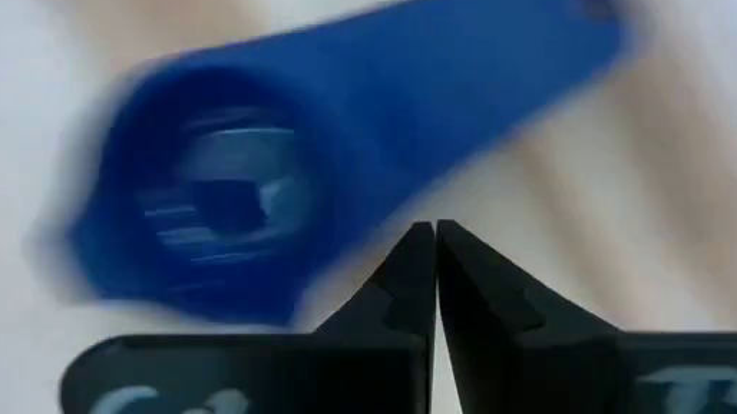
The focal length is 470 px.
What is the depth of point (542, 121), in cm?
11.1
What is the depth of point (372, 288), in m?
0.071
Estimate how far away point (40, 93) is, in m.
0.105
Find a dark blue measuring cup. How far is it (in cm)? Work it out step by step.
Pixel: (314, 133)
Edge pixels: (64, 238), (561, 97)
Size in pixels = √((561 - 64)² + (238 - 97)²) = 517 px
Physical size ≈ 11.5 cm
Distance = focal length · physical size / size in pixels = 470 · 11.5 / 517 = 10.5 cm
